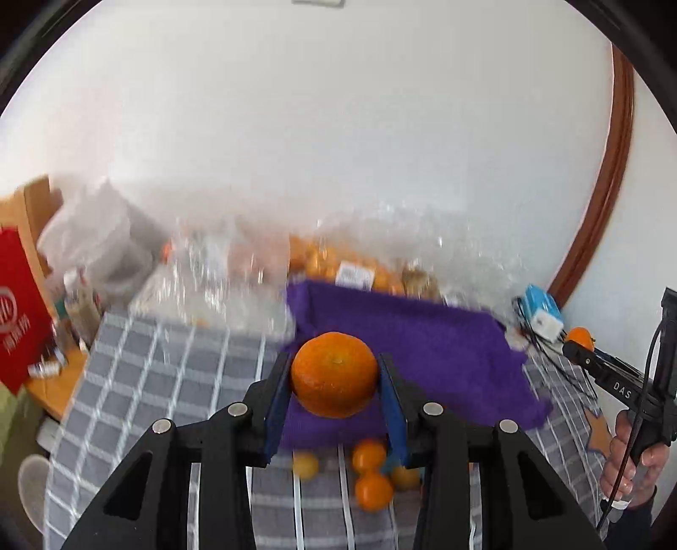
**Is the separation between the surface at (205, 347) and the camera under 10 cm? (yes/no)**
No.

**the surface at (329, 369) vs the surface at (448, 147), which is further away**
The surface at (448, 147).

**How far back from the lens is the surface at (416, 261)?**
46.2 cm.

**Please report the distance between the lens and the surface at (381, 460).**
19.5 cm.

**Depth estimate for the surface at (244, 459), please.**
6.3 cm.

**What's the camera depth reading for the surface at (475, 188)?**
44.3 cm.

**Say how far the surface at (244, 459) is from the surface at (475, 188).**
55.8 cm.

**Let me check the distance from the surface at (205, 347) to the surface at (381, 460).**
21.6 cm.

